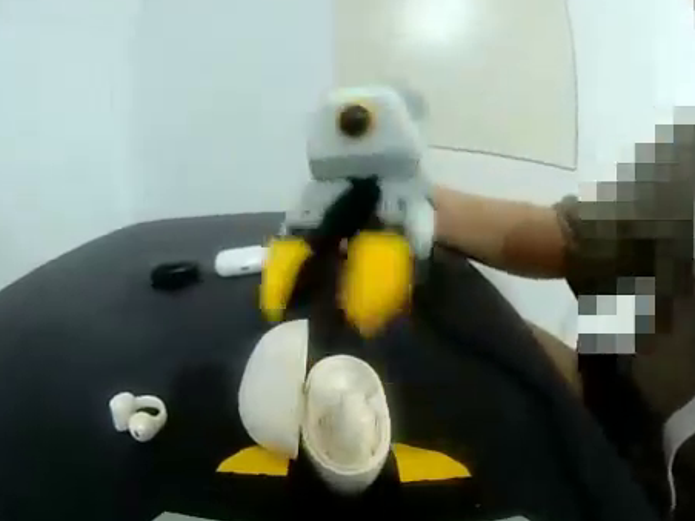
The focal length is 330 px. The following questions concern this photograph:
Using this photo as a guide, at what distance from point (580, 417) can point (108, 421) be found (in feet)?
0.797

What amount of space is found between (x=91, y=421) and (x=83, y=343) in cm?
9.9

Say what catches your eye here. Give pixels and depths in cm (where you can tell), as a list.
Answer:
- black table [13,454]
- loose white earphone [136,414]: 11.4 cm
- open charging case [319,406]: 8.6 cm

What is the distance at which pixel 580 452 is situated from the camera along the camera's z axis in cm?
9.9

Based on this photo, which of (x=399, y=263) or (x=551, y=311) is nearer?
(x=399, y=263)

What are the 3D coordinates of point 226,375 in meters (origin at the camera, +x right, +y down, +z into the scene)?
(-0.067, 0.063, 0.163)

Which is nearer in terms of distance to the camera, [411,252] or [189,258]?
[411,252]

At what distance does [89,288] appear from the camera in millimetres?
288

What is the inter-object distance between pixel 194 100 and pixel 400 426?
0.722 meters

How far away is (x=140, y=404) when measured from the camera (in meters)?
0.122

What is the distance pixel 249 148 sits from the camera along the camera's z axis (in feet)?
2.103

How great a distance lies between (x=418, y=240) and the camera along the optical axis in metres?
0.175

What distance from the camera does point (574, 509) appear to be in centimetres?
7.3

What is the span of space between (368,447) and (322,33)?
0.715 metres

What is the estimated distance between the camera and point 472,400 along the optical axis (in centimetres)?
14.5

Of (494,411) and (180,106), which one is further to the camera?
(180,106)

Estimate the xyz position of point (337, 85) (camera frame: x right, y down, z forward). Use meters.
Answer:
(-0.020, -0.363, 0.603)

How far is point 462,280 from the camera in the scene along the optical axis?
1.015ft
